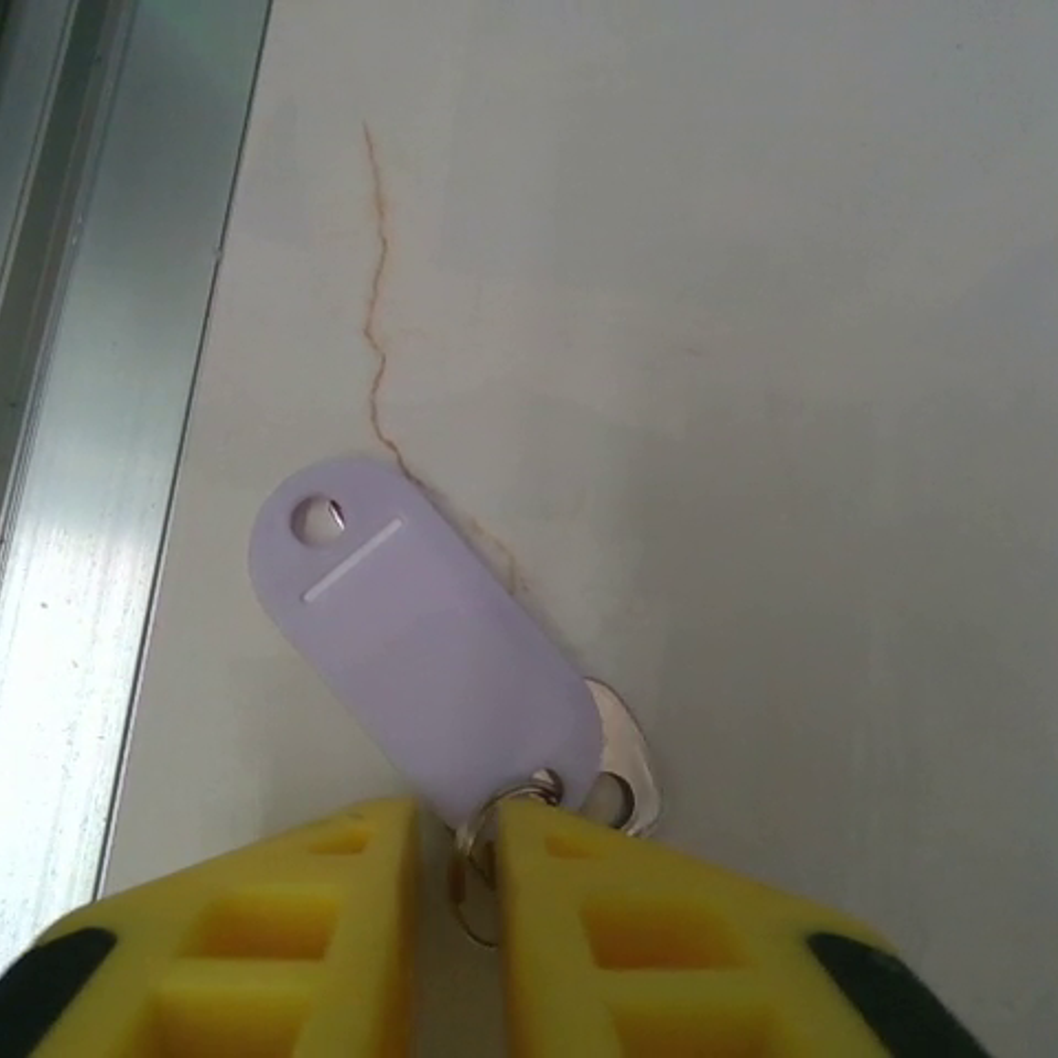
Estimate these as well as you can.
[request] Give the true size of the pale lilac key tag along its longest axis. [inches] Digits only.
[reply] 1.8
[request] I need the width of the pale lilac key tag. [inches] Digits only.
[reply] 0.9
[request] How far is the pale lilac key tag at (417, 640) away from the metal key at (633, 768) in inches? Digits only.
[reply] 1.2
